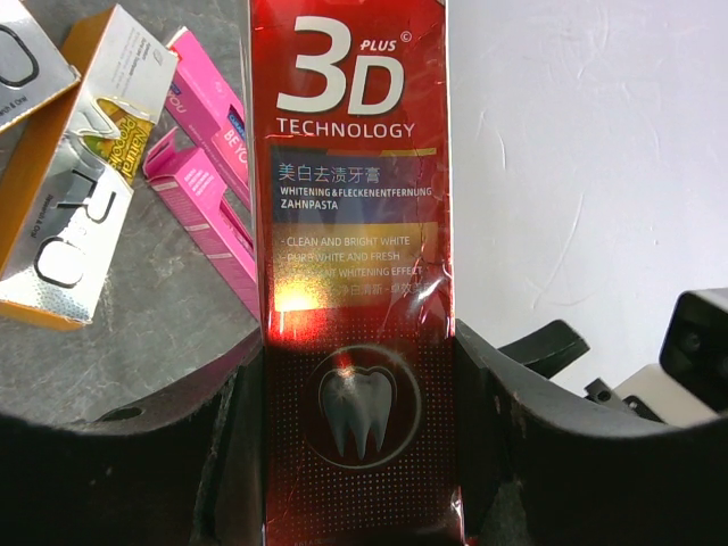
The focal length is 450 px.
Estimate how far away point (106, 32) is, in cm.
25.3
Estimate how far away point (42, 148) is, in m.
0.228
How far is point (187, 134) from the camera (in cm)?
35.2
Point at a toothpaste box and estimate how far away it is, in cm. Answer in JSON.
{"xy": [347, 116], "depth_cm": 11.6}
